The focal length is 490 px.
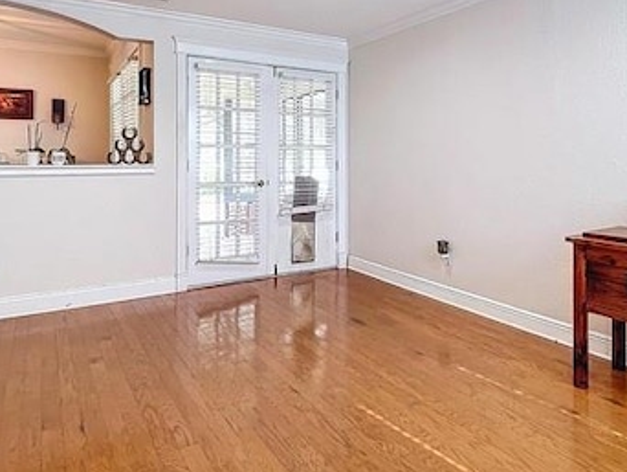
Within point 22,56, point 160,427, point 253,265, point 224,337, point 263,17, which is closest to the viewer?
point 160,427

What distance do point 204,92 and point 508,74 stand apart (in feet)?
8.31

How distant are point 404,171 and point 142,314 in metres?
2.38

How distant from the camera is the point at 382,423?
228cm

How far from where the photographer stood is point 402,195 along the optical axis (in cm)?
436

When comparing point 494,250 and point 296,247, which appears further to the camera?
point 296,247

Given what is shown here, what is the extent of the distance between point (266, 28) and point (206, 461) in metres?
3.58

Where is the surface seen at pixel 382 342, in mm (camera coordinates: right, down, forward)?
(437, 629, 3196)

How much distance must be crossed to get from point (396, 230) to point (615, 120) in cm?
215

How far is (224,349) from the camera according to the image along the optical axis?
311 cm

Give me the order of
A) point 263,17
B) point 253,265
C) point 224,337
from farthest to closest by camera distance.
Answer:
1. point 253,265
2. point 263,17
3. point 224,337

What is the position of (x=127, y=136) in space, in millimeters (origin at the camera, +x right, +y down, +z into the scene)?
(-1580, -874, 4221)

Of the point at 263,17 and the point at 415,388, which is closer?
the point at 415,388

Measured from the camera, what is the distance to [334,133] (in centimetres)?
496

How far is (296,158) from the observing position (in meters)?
4.81

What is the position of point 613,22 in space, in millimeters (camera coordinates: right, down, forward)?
(1685, -1194, 2535)

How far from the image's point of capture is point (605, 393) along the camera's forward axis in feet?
8.10

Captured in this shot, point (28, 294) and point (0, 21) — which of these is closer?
point (28, 294)

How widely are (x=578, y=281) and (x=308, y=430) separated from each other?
1.47m

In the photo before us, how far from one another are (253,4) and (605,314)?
10.3ft

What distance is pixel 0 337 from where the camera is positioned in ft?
11.2

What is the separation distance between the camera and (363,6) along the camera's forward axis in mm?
3665

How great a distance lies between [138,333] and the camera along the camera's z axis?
3.42m
